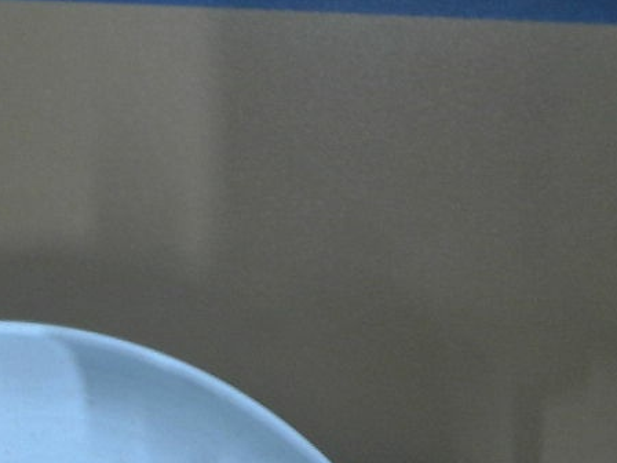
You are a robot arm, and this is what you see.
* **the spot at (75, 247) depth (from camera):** 177 mm
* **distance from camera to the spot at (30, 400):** 167 mm
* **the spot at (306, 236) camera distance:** 174 mm
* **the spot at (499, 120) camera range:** 170 mm
